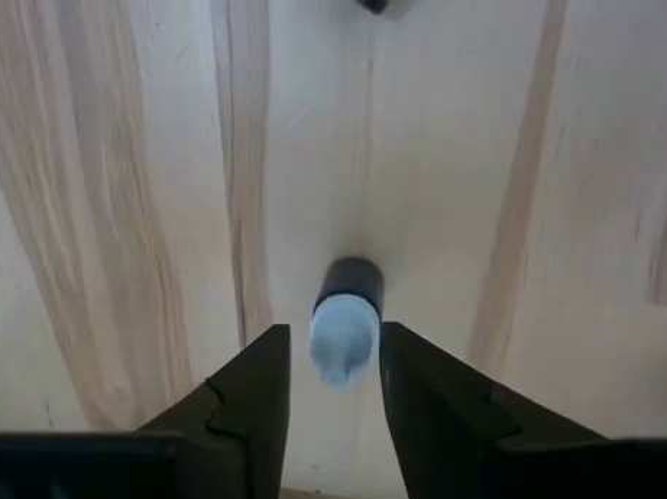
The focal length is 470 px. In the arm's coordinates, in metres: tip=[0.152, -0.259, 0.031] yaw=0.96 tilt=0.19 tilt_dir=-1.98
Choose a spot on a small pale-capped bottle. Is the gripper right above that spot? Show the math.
Small pale-capped bottle: at (345, 321)
Where the gripper would land: (339, 346)
Error right in the picture ~ 0.001 m
Error up in the picture ~ 0.004 m
Picture right, in the arm's axes = (cos(yaw), sin(yaw)) = (cos(0.96), sin(0.96)) = (0.574, 0.819)
Picture up, in the arm's axes = (-sin(yaw), cos(yaw)) = (-0.819, 0.574)
Move = error right * picture right + error up * picture up = 0.001 * (0.574, 0.819) + 0.004 * (-0.819, 0.574) = (-0.003, 0.003) m
New position = tip + move = (0.152, -0.259) + (-0.003, 0.003) = (0.149, -0.256) m
Distance to move = sqrt((-0.003)**2 + 0.003**2) = 0.004 m
Lined up (within 0.02 m)? 0.004 < 0.02, so yes
